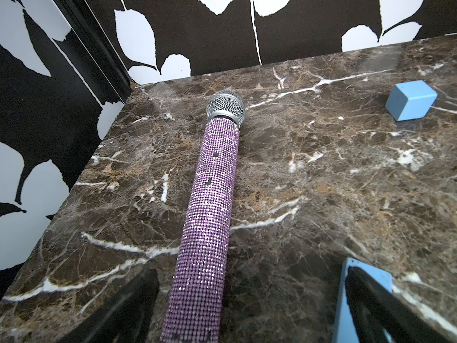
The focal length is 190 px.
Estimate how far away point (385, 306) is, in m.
0.07
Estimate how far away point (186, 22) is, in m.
0.34
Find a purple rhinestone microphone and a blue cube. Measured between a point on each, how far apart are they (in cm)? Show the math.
Purple rhinestone microphone: pixel (194, 305), depth ≈ 11.8 cm
Blue cube: pixel (412, 98), depth ≈ 20.9 cm
Gap in the image plane ≈ 25.8 cm
Depth gap = 20.9 - 11.8 = 9.1 cm
Straight-line distance = √(gap in the image plane² + depth gap²) = √(25.8² + 9.1²) = 27.4 cm
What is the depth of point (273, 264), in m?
0.16
